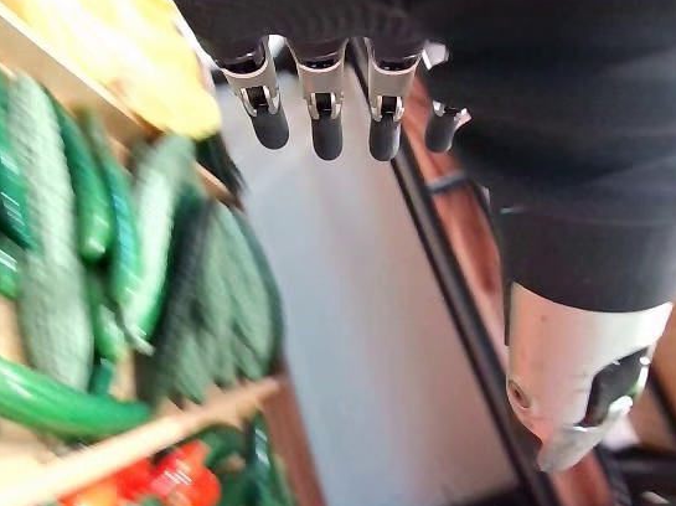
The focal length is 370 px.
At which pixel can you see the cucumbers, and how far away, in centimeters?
(51, 261), 30.0 centimeters

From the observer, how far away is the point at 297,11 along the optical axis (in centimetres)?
7.1

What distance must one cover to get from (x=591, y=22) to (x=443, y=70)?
0.023 metres

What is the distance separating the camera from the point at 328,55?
0.138 metres

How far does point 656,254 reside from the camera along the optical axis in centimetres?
6.0

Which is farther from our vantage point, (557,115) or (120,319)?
(120,319)

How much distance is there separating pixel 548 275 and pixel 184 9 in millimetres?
92

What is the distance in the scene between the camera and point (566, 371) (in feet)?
0.270

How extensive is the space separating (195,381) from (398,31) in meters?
0.409

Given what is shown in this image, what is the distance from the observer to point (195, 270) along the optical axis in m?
0.414

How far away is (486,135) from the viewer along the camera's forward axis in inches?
2.45

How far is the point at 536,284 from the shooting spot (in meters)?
0.075

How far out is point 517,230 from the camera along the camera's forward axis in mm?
72

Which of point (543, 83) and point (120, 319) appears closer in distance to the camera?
point (543, 83)

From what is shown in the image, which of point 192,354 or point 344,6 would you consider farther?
point 192,354

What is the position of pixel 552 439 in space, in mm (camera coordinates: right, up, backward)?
(57, -49, -96)

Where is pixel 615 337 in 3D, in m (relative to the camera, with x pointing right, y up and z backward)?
(0.056, -0.017, -0.073)

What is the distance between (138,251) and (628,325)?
37.6cm
